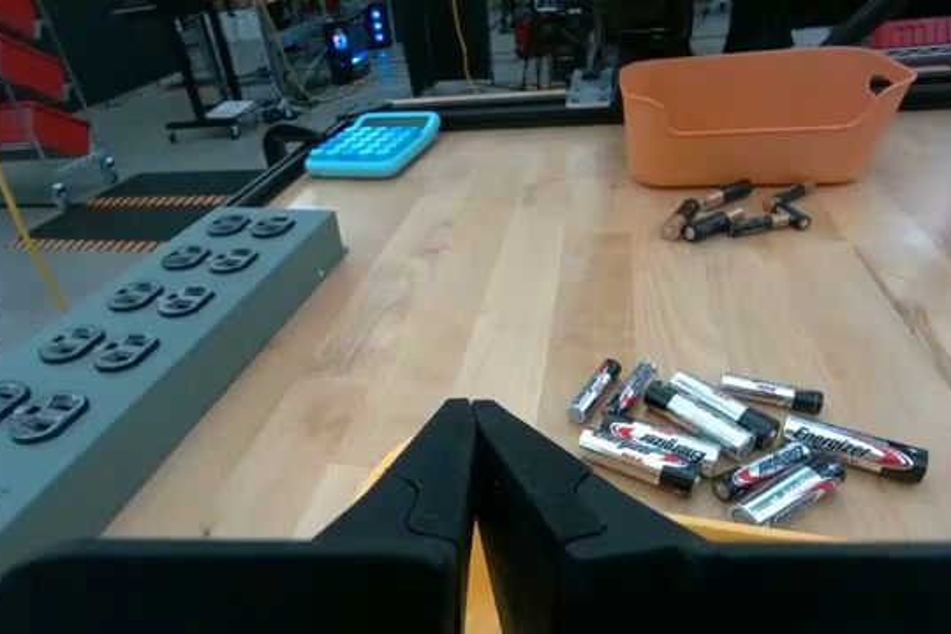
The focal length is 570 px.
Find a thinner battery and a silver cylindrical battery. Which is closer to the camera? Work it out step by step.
Thinner battery: at (654, 465), depth ~ 23.5 cm
Silver cylindrical battery: at (684, 412), depth ~ 25.8 cm
Depths: 23.5 < 25.8
Answer: thinner battery
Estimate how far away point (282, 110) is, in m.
4.57
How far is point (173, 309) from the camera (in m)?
0.33
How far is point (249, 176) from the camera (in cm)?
341.8
